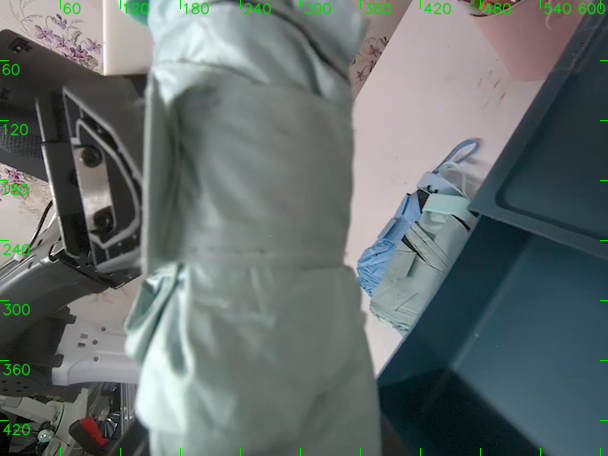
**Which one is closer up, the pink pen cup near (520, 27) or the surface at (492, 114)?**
the pink pen cup near (520, 27)

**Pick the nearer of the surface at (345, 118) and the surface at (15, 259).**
the surface at (345, 118)

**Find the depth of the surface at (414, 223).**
0.436 m

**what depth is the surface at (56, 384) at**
0.358 m

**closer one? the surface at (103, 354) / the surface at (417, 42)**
the surface at (103, 354)

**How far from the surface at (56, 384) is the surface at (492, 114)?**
0.605 m

